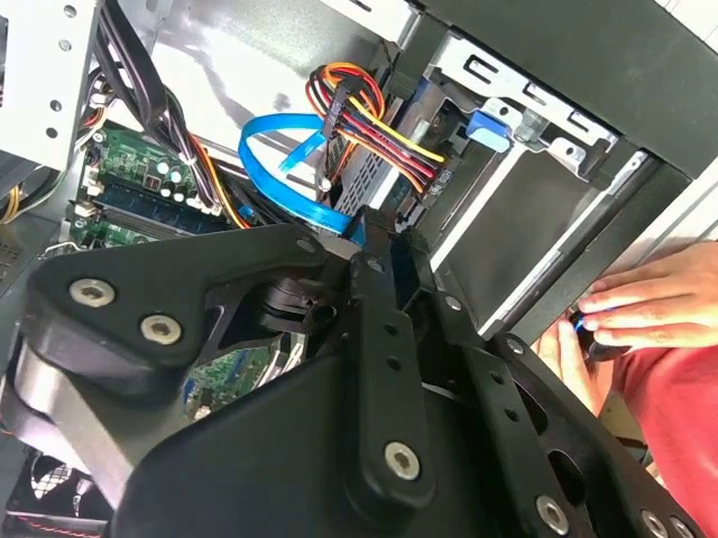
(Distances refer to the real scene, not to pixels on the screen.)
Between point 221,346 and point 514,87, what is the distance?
0.128 metres

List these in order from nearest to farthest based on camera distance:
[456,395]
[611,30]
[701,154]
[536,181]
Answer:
[456,395] → [611,30] → [701,154] → [536,181]

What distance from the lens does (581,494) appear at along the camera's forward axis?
8.9 cm

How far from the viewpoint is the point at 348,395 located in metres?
0.077

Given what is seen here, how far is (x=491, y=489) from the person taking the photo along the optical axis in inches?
2.79

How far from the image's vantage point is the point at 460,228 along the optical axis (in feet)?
0.663

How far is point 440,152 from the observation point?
17.8cm

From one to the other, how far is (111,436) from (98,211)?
0.959 ft

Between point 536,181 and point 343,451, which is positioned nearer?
point 343,451

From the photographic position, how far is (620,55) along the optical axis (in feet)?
0.478

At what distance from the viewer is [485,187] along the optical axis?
19.2cm

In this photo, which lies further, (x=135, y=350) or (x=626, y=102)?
(x=626, y=102)

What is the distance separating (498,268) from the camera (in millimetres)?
256

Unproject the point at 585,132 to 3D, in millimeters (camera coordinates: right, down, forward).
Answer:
(86, -51, 166)

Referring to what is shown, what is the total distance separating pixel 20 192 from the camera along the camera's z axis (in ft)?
1.002

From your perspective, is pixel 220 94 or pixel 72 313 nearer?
pixel 72 313

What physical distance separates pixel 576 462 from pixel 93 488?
36.5 cm

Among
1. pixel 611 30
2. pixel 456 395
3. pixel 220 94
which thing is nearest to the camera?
pixel 456 395

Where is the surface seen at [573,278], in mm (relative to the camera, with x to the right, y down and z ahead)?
(99, 5, 202)

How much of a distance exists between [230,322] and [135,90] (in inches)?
5.32

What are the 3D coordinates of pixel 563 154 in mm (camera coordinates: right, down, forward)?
(85, -46, 182)

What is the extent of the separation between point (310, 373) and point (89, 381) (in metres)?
0.036

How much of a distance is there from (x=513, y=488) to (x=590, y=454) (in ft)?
0.118
